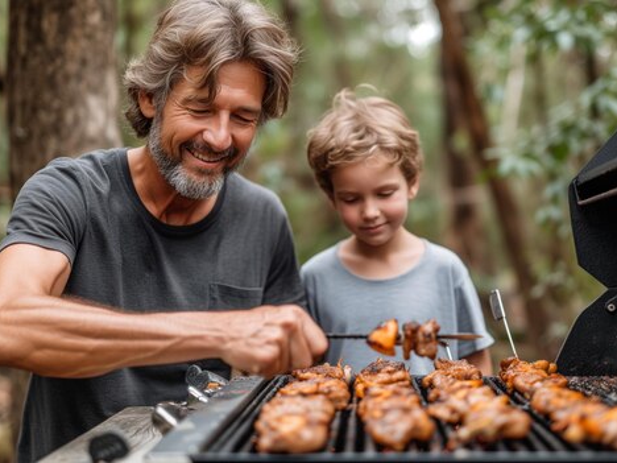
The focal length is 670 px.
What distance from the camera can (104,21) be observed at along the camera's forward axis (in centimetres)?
385

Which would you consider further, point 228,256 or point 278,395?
point 228,256

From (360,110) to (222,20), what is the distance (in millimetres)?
988

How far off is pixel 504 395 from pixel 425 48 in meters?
16.3

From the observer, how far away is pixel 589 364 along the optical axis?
8.92 feet

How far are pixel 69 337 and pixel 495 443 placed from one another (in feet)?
4.33

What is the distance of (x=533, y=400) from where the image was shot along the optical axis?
7.01 ft

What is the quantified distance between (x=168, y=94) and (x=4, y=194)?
651cm

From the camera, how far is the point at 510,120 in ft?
25.8

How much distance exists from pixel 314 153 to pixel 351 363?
110 centimetres

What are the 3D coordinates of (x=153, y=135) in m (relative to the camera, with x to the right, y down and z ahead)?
(-0.71, -0.44, 3.10)

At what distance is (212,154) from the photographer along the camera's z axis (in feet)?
9.67

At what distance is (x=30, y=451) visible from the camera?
119 inches

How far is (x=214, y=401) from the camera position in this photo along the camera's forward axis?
7.13 ft

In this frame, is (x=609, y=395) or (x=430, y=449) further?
(x=609, y=395)

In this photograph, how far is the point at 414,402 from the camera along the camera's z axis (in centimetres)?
202

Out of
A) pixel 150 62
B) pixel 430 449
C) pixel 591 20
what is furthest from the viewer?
pixel 591 20

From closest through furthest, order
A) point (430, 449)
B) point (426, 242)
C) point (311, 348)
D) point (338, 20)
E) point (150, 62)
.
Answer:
1. point (430, 449)
2. point (311, 348)
3. point (150, 62)
4. point (426, 242)
5. point (338, 20)

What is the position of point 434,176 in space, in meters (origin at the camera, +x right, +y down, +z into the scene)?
(3.62, -1.59, 19.21)

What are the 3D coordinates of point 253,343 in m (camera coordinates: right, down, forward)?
(-0.17, 0.35, 2.09)

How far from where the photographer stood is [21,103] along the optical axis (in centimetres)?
378

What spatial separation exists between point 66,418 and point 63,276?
733mm

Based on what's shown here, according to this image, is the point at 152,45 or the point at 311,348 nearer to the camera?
the point at 311,348
